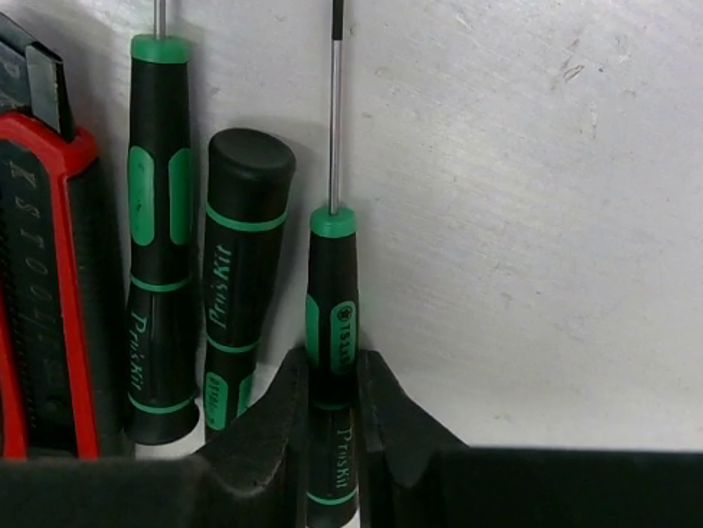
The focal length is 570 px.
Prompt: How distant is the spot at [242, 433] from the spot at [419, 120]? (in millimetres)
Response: The distance is about 69 mm.

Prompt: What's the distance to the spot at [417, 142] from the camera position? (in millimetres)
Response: Roughly 118 mm from the viewpoint.

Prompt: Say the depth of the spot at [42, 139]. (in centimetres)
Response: 10 cm from the camera.

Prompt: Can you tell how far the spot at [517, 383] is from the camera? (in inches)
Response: Its depth is about 6 in.

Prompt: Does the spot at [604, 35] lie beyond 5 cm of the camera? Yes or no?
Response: Yes.

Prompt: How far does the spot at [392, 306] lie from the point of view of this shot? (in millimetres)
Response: It's roughly 141 mm from the lens.

